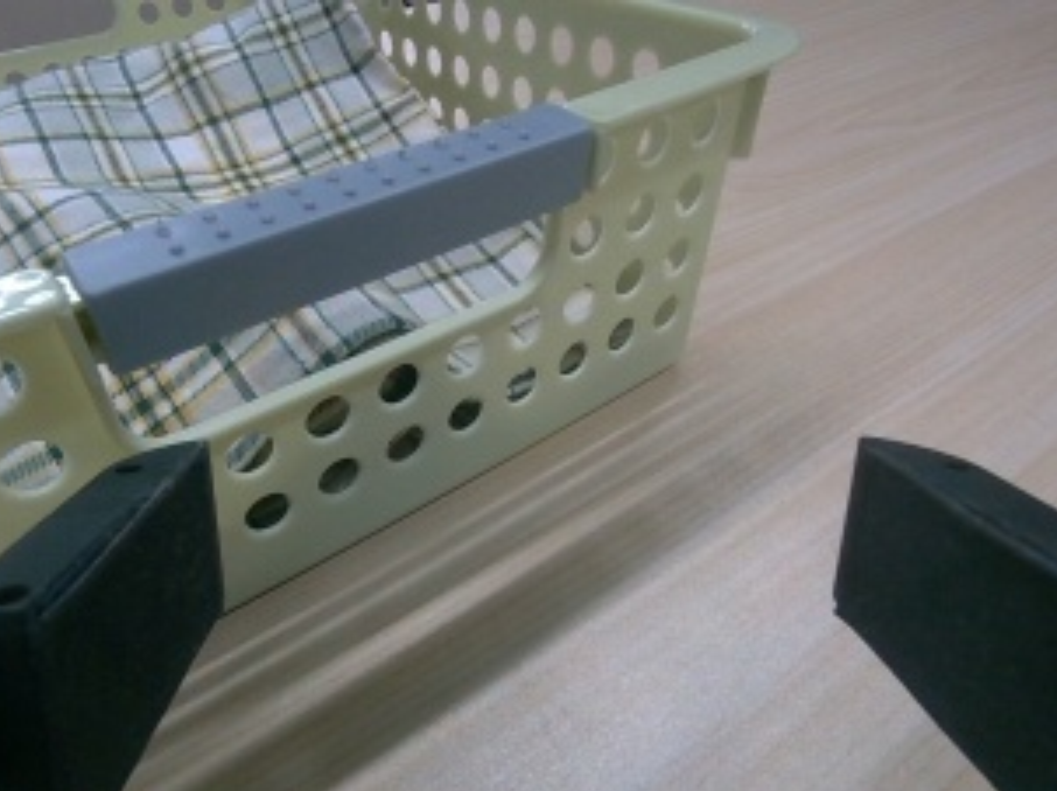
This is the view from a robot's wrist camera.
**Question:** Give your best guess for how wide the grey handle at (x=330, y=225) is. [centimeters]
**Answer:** Approximately 1.5 cm.

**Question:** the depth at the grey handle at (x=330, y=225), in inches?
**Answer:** Approximately 3.9 in.

